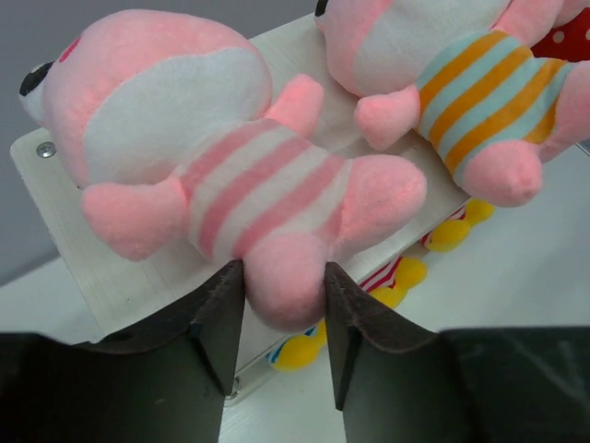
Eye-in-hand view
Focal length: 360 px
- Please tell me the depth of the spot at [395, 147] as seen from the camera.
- 24.6 centimeters
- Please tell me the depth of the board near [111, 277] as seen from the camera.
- 19.2 centimeters
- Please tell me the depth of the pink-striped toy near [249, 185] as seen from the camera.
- 14.9 centimeters
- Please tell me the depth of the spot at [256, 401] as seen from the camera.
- 48.6 centimeters
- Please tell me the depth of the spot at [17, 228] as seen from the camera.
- 45.9 centimeters
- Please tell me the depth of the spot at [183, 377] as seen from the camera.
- 6.9 centimeters
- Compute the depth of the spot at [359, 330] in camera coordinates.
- 7.5 centimeters
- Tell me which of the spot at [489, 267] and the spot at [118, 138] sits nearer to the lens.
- The spot at [118, 138]
